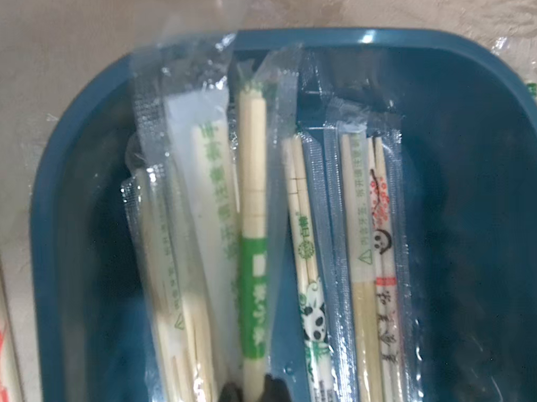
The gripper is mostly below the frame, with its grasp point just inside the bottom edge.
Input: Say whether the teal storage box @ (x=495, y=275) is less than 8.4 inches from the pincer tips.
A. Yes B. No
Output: A. Yes
